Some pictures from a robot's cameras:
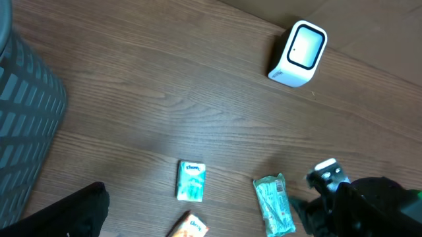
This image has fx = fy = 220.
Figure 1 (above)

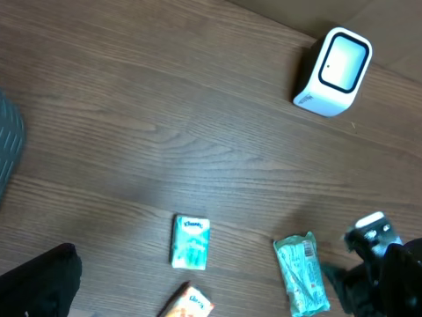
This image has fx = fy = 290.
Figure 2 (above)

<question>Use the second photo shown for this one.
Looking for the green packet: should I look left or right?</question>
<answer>right</answer>
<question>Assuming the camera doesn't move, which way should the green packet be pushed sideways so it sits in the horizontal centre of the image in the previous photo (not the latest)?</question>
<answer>left</answer>
